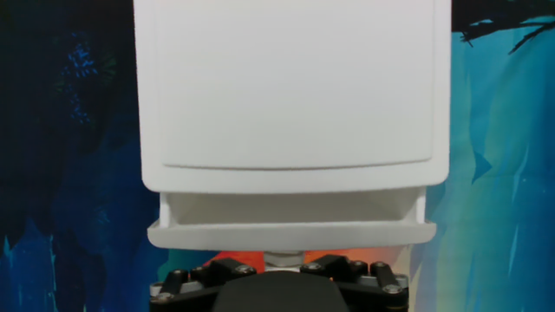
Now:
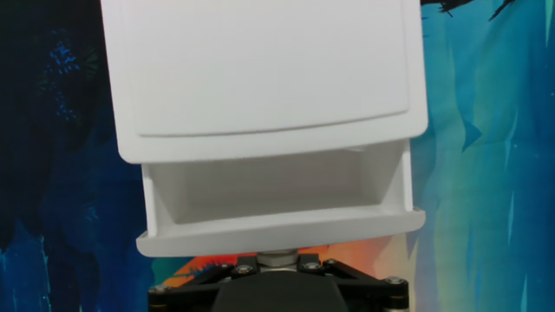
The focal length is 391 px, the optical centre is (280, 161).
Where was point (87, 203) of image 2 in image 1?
[97, 206]
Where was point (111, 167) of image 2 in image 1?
[124, 171]
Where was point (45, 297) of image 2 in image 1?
[50, 294]
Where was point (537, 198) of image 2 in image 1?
[539, 233]
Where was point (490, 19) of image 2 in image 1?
[510, 52]
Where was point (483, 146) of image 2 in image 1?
[492, 178]
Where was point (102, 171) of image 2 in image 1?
[114, 176]
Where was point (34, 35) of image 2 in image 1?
[53, 36]
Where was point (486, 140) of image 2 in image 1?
[496, 173]
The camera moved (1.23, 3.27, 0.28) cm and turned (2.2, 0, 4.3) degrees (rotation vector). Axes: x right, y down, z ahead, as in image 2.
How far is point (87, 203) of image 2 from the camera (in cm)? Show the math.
Match in image 1: (97, 206)
Lens distortion: small
Without the rotation = (97, 206) rotated by (-2.2, 0, -4.3) degrees = (100, 235)
Parallax in y = 235 − 203 = 32 px
Pixels from centre = 235 − 161 = 74 px
Depth = (focal length × move down − pixels from centre × move ahead) ÷ parallax = (391 × 3.27 − 74 × 0.28) ÷ 32 = (1278.57 − 20.72) ÷ 32 = 1257.85 ÷ 32 = 39.3 cm
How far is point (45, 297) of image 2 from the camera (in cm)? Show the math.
Match in image 1: (50, 294)
Lens distortion: small
Without the rotation = (50, 294) rotated by (-2.2, 0, -4.3) degrees = (58, 328)
Parallax in y = 328 − 297 = 31 px
Pixels from centre = 328 − 161 = 167 px
Depth = (focal length × move down − pixels from centre × move ahead) ÷ parallax = (391 × 3.27 − 167 × 0.28) ÷ 31 = (1278.57 − 46.76) ÷ 31 = 1231.81 ÷ 31 = 39.7 cm
